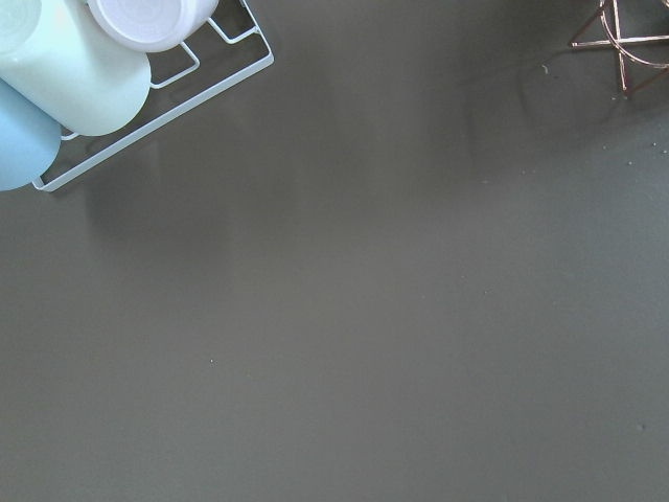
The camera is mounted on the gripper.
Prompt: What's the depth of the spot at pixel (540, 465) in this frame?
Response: The estimated depth of the spot at pixel (540, 465) from the camera is 39.2cm.

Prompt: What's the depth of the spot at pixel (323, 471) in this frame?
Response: The estimated depth of the spot at pixel (323, 471) from the camera is 40.1cm.

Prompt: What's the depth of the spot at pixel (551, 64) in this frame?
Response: The estimated depth of the spot at pixel (551, 64) from the camera is 40.3cm.

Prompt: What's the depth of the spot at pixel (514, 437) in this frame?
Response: The estimated depth of the spot at pixel (514, 437) from the camera is 39.3cm.

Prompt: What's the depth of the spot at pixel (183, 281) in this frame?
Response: The estimated depth of the spot at pixel (183, 281) from the camera is 41.3cm.

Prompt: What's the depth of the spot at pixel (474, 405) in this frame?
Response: The estimated depth of the spot at pixel (474, 405) from the camera is 39.5cm.

